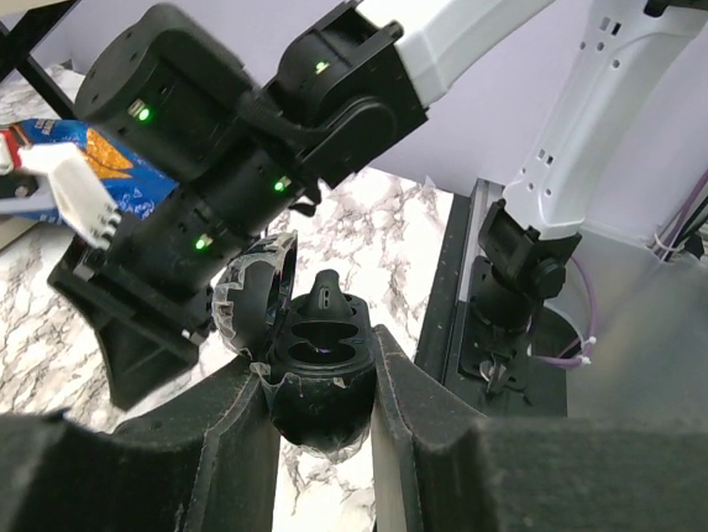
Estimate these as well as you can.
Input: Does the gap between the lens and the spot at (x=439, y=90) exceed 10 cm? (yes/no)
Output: Yes.
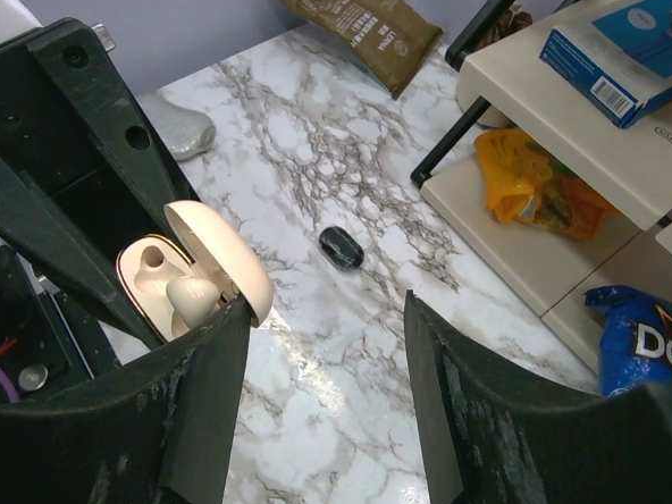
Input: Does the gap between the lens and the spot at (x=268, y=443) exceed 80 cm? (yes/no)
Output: No.
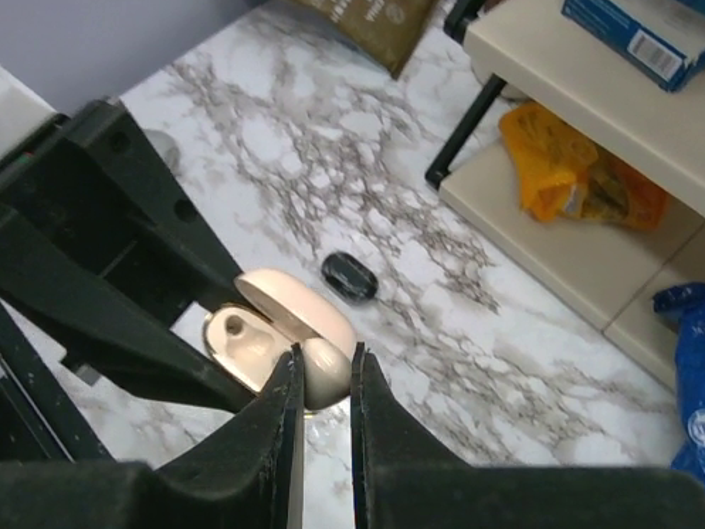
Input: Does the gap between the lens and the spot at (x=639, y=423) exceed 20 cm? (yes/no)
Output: Yes.
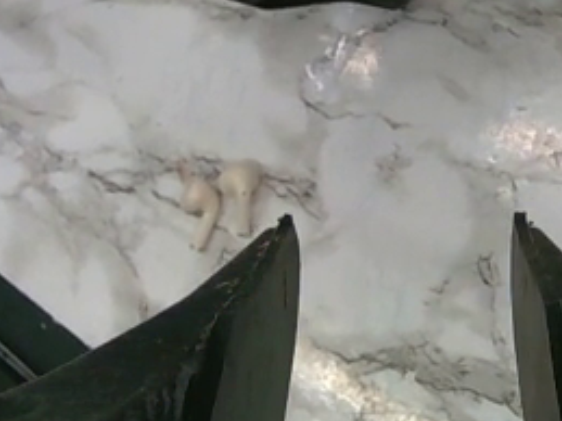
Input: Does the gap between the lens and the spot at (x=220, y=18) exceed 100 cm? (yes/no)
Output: No.
